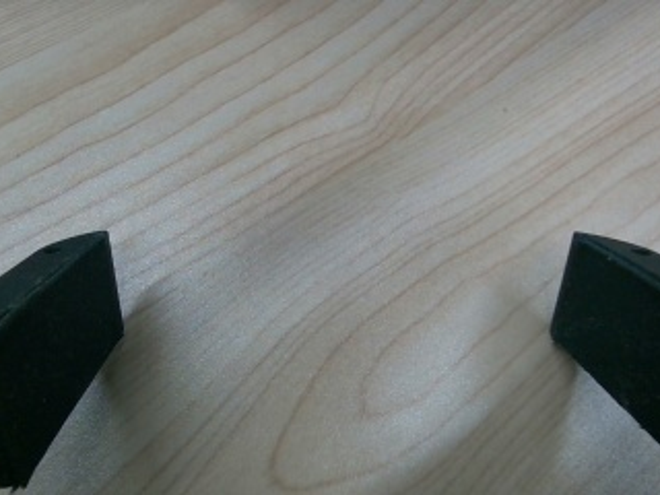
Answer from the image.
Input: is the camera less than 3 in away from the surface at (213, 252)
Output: No.
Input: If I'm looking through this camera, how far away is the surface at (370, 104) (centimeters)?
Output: 12.0 cm.
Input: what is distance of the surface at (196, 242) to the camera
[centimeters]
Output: 10.1 cm.
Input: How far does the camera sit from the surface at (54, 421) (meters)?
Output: 0.063 m.
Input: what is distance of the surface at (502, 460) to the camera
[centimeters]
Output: 8.7 cm.
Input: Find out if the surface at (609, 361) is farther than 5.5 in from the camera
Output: No.
